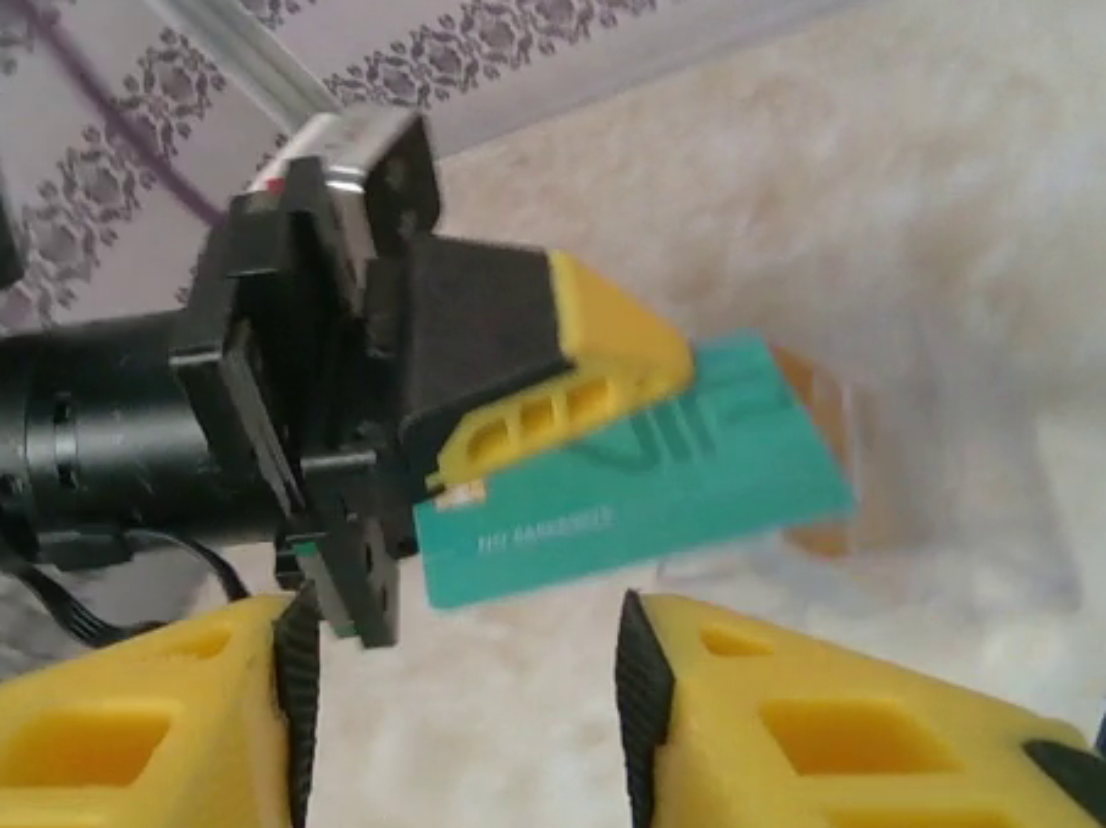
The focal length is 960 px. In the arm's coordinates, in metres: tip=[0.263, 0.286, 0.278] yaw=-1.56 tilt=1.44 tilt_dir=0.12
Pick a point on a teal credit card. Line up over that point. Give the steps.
Teal credit card: pixel (723, 462)
Where the gripper would land: below the picture
Gap right in the picture: about 0.002 m
Gap up in the picture: about 0.082 m
Picture right, in the arm's axes = (cos(yaw), sin(yaw)) = (cos(-1.56), sin(-1.56)) = (0.011, -1.000)
Picture up, in the arm's axes = (-sin(yaw), cos(yaw)) = (1.000, 0.011)
Move = gap right * picture right + gap up * picture up = 0.002 * (0.011, -1.000) + 0.082 * (1.000, 0.011) = (0.082, -0.001) m
Goal = tip + move = (0.263, 0.286) + (0.082, -0.001) = (0.345, 0.285) m
Length of the move = sqrt(0.082^2 + (-0.001)^2) = 0.082 m
Lined up before moving (within 0.02 m)? 0.082 >= 0.02, so no
